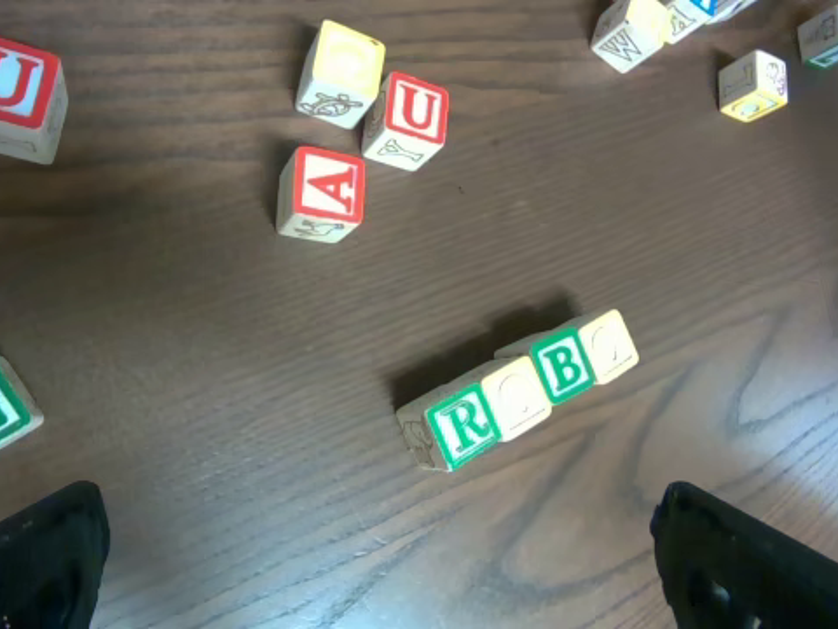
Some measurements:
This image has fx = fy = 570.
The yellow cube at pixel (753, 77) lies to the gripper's right.
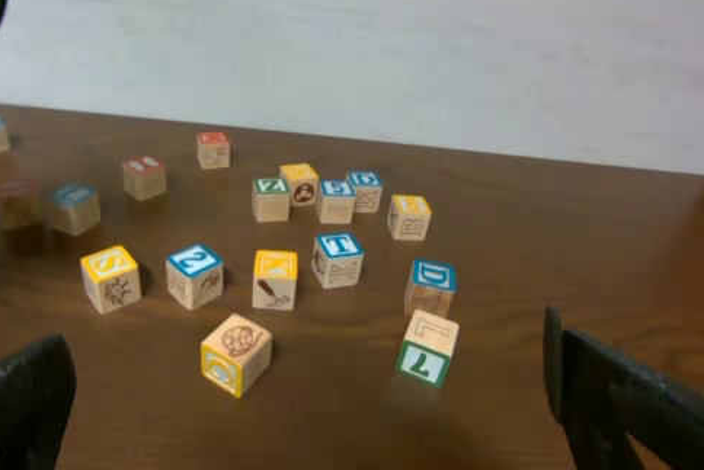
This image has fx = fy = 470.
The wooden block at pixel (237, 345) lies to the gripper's left.
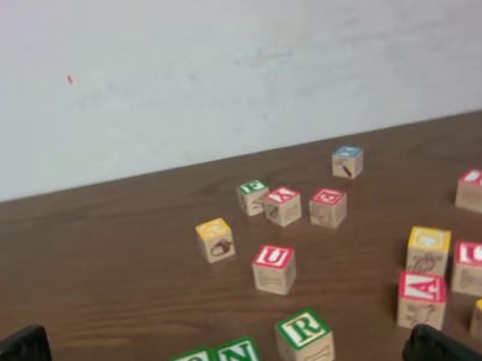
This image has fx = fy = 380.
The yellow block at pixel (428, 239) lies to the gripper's right.
